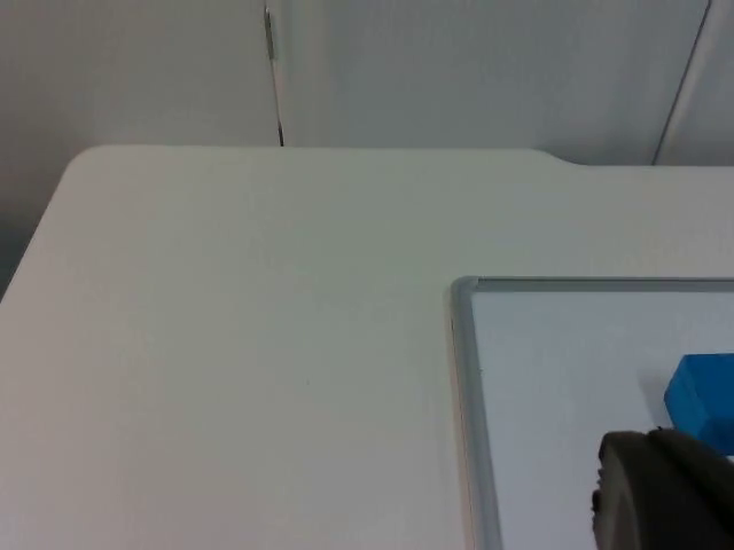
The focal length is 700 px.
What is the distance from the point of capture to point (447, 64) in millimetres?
679

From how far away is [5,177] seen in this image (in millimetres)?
775

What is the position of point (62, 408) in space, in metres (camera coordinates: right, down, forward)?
(-0.219, 0.086, 0.504)

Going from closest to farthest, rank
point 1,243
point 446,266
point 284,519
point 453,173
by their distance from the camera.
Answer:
1. point 284,519
2. point 446,266
3. point 453,173
4. point 1,243

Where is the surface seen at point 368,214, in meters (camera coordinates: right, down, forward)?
(-0.003, -0.068, 0.659)

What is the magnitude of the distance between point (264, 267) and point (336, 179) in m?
0.139

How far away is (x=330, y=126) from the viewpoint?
28.70 inches

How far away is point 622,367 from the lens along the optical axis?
533 millimetres

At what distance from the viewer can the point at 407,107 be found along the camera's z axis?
712mm

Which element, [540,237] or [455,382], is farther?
[540,237]

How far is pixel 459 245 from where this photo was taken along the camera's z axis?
2.065 ft

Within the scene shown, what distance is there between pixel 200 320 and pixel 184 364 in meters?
0.045

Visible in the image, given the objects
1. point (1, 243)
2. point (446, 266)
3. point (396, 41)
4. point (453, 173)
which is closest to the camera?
point (446, 266)

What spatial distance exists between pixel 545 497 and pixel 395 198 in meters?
0.323

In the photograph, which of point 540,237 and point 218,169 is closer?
point 540,237

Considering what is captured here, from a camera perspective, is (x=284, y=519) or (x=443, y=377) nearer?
(x=284, y=519)

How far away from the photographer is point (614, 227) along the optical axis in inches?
25.53

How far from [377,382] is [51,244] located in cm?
32.3

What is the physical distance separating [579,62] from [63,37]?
0.485 meters

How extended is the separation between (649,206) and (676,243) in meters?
0.053

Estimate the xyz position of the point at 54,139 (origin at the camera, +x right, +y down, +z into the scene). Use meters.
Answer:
(-0.331, -0.155, 0.740)

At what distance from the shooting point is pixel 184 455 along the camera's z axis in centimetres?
47.9

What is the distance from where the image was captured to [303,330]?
21.95 inches
